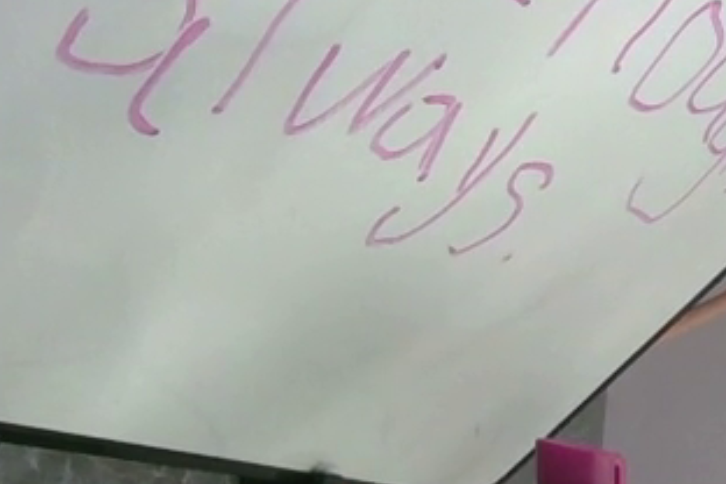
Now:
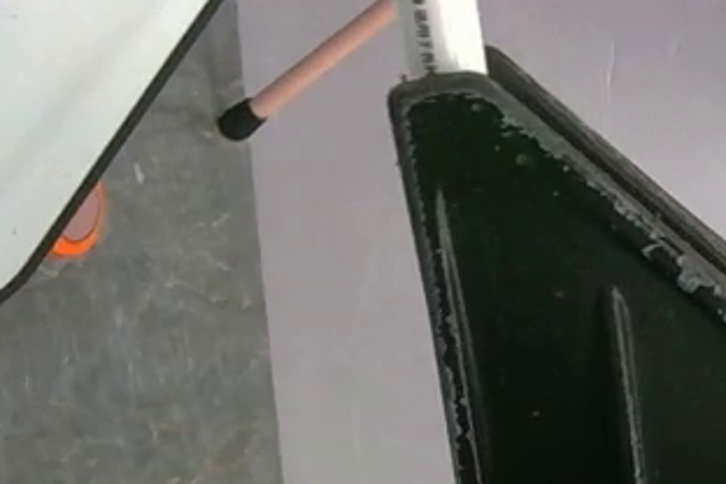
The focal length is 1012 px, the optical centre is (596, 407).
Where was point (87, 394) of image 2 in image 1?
out of view
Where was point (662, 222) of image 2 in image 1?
moved
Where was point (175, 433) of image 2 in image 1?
out of view
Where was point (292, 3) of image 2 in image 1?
hidden
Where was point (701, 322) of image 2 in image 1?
moved
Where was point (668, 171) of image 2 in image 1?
out of view
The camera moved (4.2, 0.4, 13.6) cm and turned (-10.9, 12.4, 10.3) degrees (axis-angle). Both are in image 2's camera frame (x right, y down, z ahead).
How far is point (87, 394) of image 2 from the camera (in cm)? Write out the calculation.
Same point in image 1: out of view, so can't triangulate
Depth by eye: about 44.2 cm
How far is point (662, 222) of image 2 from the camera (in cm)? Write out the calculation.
Same point in image 1: it moved, so can't triangulate
Depth by eye: about 13.7 cm
